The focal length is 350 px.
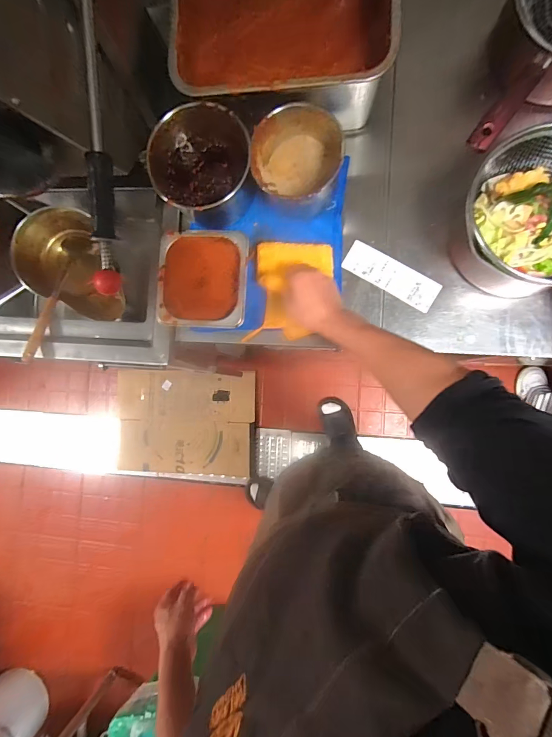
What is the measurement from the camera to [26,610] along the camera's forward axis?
1637mm

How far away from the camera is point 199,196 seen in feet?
2.124

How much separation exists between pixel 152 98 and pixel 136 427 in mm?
1284

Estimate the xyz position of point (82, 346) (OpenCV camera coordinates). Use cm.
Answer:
(-39.5, -4.5, 72.2)

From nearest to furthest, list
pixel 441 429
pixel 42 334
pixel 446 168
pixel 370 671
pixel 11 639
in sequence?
pixel 370 671 < pixel 441 429 < pixel 446 168 < pixel 42 334 < pixel 11 639

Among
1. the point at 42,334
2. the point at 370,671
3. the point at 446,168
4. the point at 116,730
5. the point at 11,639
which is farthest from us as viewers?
the point at 11,639

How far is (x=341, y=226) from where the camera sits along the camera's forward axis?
2.154ft

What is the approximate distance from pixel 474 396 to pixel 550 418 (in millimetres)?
64

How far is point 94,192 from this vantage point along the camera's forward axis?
443 millimetres

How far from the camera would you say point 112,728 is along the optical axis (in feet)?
3.056

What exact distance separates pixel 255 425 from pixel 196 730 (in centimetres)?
122.3

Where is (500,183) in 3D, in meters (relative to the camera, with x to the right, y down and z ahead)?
(0.349, -0.287, 0.549)

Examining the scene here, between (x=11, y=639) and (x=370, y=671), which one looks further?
(x=11, y=639)

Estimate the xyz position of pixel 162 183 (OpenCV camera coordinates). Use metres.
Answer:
(-0.207, -0.340, 0.648)

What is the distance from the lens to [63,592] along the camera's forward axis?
65.86 inches

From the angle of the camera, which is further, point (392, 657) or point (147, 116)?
point (147, 116)

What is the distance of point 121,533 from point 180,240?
5.059 feet

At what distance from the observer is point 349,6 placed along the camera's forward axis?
0.603 metres

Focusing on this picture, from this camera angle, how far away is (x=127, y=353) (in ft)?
2.354

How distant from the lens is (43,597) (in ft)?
5.471

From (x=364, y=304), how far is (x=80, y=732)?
181.8 cm

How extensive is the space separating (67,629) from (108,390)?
1.136m

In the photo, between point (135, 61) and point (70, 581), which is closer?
point (135, 61)
